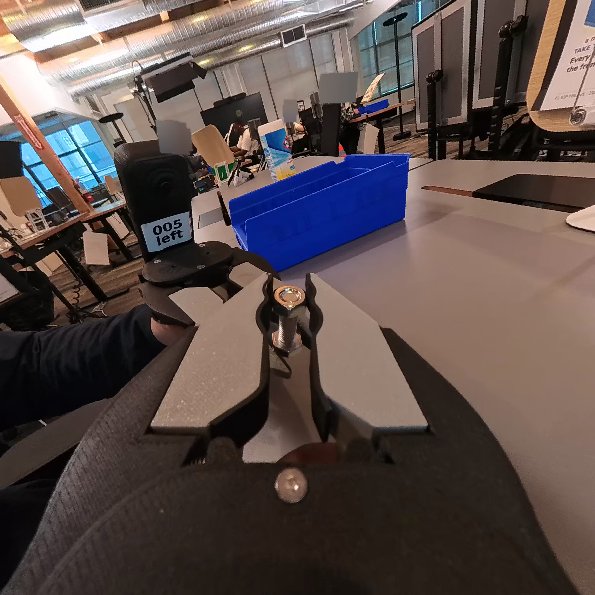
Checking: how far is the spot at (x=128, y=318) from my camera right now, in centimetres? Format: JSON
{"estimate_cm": 30.1}
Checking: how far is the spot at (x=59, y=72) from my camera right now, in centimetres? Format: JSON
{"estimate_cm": 423.8}
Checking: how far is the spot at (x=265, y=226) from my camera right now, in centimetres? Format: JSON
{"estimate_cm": 39.2}
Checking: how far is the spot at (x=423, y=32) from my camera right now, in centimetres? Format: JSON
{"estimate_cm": 90.4}
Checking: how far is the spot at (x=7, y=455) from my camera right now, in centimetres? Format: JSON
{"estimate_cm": 43.4}
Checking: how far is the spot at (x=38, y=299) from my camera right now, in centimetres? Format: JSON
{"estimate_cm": 168.4}
